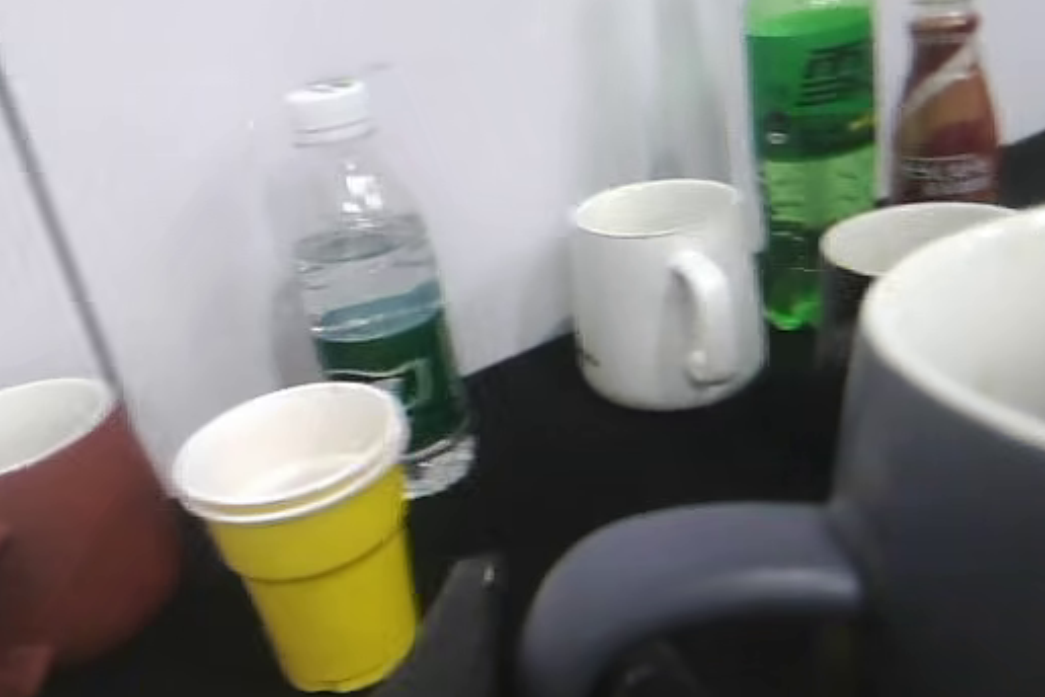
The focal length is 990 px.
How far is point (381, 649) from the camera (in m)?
0.320
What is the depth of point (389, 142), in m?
0.467
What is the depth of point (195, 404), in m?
0.449
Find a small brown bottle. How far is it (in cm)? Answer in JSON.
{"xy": [942, 84], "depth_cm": 51.7}
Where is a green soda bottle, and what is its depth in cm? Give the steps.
Pixel: (811, 116)
Endpoints: (753, 140), (874, 136)
Size in the image = √((874 - 753)² + (140 - 136)²) = 121 px
Real size ≈ 5.5 cm
Distance from the camera = focal length × real size / size in the image = 990 × 5.5 / 121 = 45.0 cm
